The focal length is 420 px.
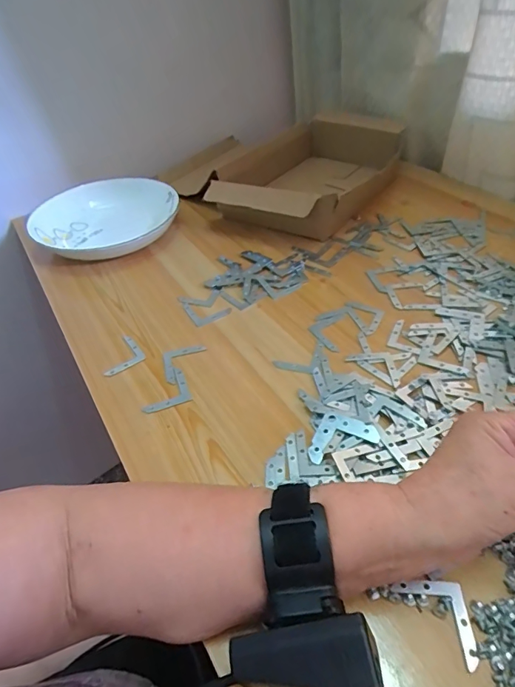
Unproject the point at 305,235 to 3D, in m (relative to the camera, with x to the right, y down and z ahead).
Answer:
(0.066, -0.150, 0.577)

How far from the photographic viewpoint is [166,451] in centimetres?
33.2

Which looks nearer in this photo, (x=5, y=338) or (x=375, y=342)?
(x=375, y=342)

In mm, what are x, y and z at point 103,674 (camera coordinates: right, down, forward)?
(-134, 287, 362)

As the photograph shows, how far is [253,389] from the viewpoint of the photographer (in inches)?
14.70

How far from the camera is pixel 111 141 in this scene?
0.645 m

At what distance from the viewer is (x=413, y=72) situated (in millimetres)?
700

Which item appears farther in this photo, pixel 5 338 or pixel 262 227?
pixel 5 338

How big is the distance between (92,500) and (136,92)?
1.569ft

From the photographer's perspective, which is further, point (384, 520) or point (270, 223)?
point (270, 223)

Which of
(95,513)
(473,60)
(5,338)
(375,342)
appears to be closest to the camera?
(95,513)

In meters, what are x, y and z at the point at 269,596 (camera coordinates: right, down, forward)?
(0.006, 0.131, 0.217)

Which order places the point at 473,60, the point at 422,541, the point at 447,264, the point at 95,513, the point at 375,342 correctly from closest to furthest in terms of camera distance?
the point at 422,541
the point at 95,513
the point at 375,342
the point at 447,264
the point at 473,60

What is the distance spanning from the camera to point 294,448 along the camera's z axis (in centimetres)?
32.7

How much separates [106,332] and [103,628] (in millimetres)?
275

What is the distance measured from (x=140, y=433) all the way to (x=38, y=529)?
0.128 meters

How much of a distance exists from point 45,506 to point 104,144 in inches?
23.09

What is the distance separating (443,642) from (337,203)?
46.4cm

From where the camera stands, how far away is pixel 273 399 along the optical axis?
36.5cm

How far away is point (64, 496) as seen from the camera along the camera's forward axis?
0.824 ft

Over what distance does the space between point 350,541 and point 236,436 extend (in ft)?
0.482

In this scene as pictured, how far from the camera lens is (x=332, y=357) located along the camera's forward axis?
0.397 meters

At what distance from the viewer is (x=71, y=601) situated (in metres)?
0.228
